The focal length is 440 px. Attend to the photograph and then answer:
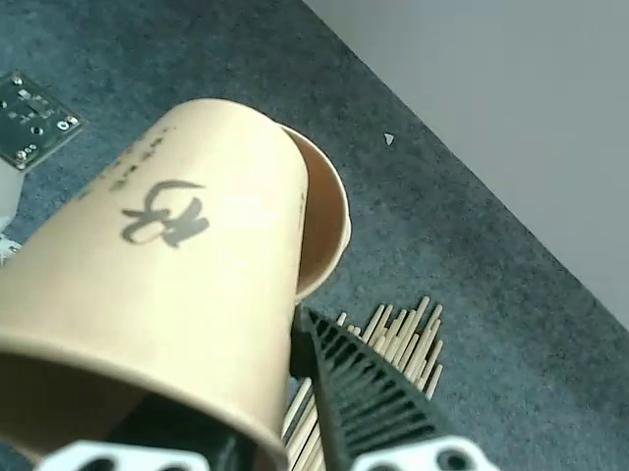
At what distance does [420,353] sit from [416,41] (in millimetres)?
295

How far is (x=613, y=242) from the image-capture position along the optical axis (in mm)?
430

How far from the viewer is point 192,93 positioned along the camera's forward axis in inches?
16.32

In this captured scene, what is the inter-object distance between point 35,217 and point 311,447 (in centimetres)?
26.4

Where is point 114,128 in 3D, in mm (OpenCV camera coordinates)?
(-176, -91, 376)

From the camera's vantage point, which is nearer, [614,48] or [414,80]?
[614,48]

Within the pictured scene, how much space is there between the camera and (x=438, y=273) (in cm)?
42.5

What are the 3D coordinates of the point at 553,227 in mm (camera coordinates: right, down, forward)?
(239, -9, 460)

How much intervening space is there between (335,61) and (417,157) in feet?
0.46

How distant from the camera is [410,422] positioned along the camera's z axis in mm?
86

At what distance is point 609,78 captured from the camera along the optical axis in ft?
1.11

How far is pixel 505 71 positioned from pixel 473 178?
12.5 centimetres

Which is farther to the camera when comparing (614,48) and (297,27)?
(297,27)

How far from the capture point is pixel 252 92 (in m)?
0.44

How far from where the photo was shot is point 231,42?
1.487 feet

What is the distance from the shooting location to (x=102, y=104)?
381mm

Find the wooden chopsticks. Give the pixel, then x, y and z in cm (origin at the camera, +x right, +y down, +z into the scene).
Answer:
[393,339], at (6.1, 8.9, 38.1)
